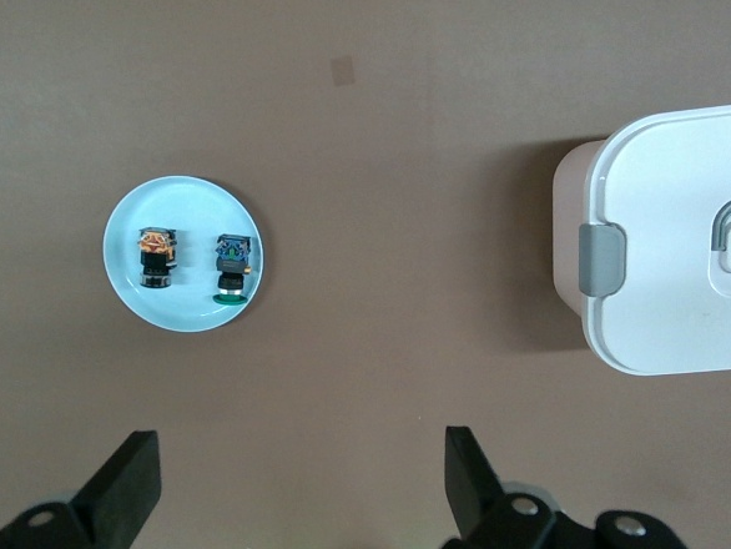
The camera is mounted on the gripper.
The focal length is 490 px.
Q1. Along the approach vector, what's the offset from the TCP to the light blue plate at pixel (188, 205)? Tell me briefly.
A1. 40.3 centimetres along the approach axis.

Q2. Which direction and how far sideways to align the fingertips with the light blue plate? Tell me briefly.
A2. It's 16.0 centimetres left.

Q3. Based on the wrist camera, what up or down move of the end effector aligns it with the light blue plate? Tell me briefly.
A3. That's 8.5 centimetres up, gripper frame.

